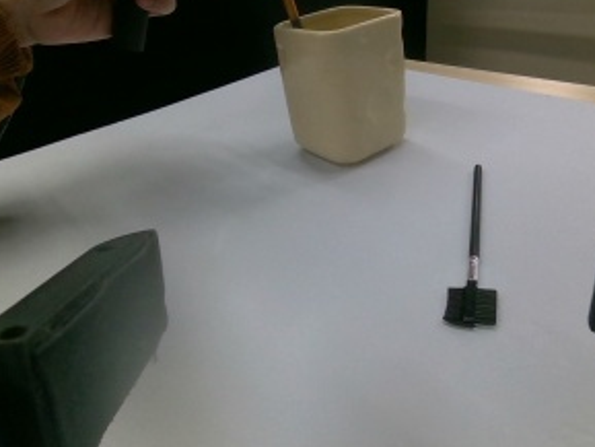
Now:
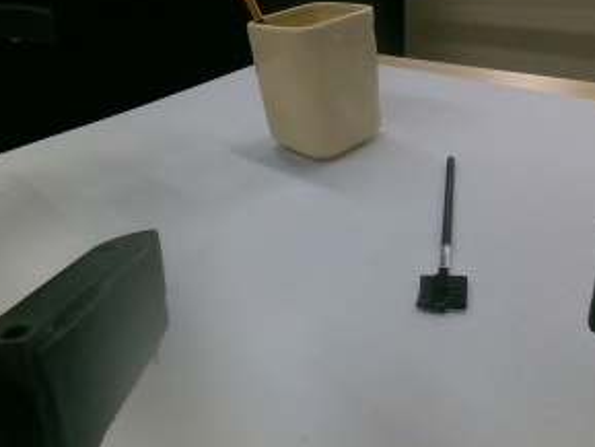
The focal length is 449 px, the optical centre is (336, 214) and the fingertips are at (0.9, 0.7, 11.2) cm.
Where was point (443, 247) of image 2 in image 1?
[471, 258]
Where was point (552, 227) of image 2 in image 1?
[584, 240]
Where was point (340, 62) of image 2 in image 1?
[367, 67]
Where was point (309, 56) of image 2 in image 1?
[336, 60]
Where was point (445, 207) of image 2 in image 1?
[473, 216]
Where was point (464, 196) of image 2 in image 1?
[492, 206]
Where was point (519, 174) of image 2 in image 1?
[549, 184]
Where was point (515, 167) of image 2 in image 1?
[544, 177]
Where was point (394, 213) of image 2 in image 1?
[420, 221]
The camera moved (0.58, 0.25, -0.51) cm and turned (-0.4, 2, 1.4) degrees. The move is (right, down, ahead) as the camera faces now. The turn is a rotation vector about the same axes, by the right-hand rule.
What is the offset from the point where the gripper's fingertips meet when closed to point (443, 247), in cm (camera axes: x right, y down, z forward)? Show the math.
Same point in image 1: (471, 258)
Lens distortion: small
Without the rotation = (471, 258) rotated by (0.4, -2, -1.4) degrees = (455, 251)
Disparity in x = 455 - 443 = 12 px
Pixels from centre = 455 - 336 = 119 px
Depth = (focal length * move right - pixels from centre * move ahead) / disparity = (449 * 0.58 - 119 * (-0.51)) / 12 = (260.42 - (-60.69)) / 12 = 321.11 / 12 = 26.8 cm
Right of the camera = (x - centre x) * depth / focal length = (443 - 336) * 26.8 / 449 = 6.4 cm
Down from the camera = (y - centre y) * depth / focal length = (247 - 214) * 26.8 / 449 = 2.0 cm
From the fingertips = (right, down, depth) - fingertips = (6.4, 2.0, 26.8) - (0.9, 0.7, 11.2) = (5.5, 1.3, 15.6) cm
Would closing now pinch that exact spot? no
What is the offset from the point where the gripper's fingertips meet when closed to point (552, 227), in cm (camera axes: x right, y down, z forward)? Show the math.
Same point in image 1: (584, 240)
Lens distortion: small, but the point shifts too little to triangulate reliably
Depth ≈ 26.7 cm
Right of the camera = (x - centre x) * depth / focal length = (552 - 336) * 26.7 / 449 = 12.8 cm
Down from the camera = (y - centre y) * depth / focal length = (227 - 214) * 26.7 / 449 = 0.8 cm
From the fingertips = (right, down, depth) - fingertips = (12.8, 0.8, 26.7) - (0.9, 0.7, 11.2) = (11.9, 0.1, 15.5) cm
Would closing now pinch that exact spot? no
